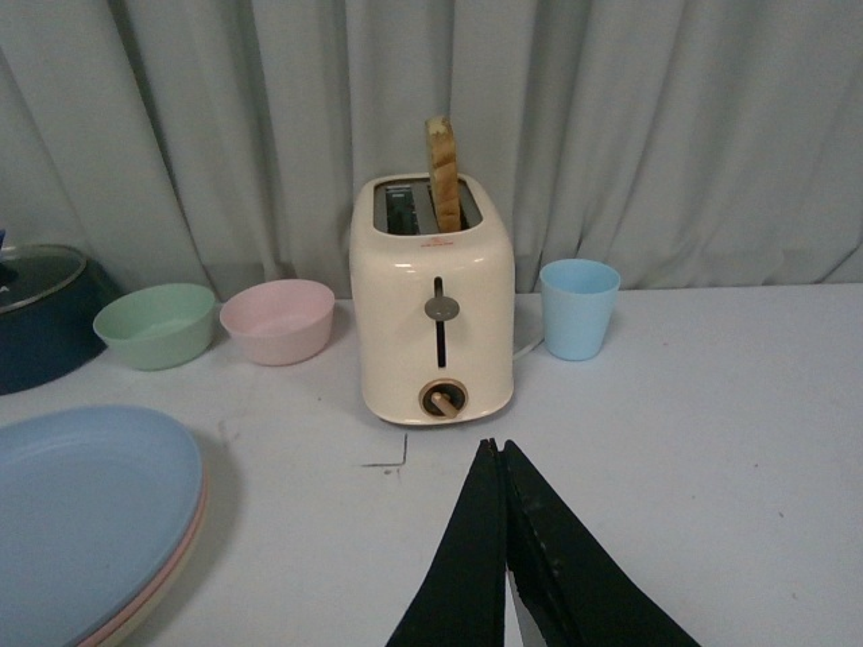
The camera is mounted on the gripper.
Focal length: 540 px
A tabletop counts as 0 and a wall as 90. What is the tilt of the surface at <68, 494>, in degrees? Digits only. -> 1
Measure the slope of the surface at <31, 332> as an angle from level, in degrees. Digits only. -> 84
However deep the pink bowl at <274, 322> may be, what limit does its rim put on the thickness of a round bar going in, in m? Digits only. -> 0.111
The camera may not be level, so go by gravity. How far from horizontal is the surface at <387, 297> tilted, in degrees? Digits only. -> 82
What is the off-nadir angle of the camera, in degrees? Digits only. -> 58
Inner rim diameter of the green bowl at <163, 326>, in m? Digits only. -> 0.105
